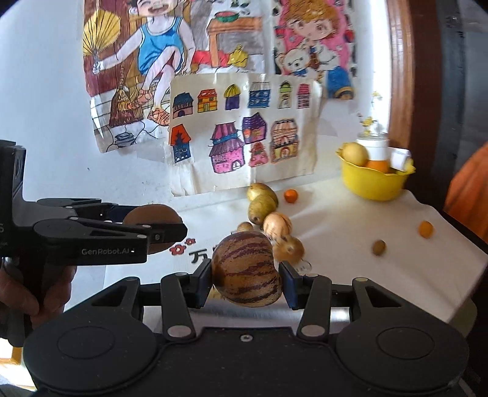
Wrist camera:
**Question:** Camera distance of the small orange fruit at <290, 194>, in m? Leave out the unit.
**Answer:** 0.515

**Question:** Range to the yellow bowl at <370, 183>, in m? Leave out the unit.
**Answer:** 0.463

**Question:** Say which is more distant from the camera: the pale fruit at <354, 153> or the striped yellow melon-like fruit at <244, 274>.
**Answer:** pale fruit

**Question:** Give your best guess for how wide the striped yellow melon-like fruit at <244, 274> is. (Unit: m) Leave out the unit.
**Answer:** 0.035

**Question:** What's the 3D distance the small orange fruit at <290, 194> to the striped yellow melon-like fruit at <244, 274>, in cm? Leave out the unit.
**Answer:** 41.8

